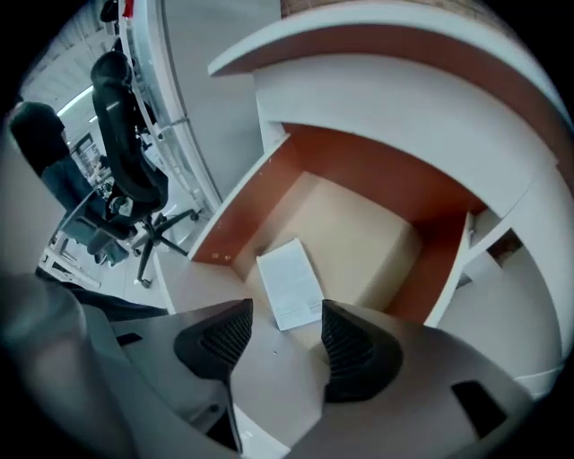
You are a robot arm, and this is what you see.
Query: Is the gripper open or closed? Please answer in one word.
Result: Open
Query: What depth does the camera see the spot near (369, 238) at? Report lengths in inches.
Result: About 8.7 inches
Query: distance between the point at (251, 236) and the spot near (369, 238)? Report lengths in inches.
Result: About 9.2 inches
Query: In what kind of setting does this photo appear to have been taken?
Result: The photo appears to have been taken in an indoor workspace, such as an office or a laboratory.
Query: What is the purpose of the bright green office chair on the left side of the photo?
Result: The office chair on the left is black or very dark rather than bright green.
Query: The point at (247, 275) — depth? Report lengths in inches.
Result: About 10.6 inches
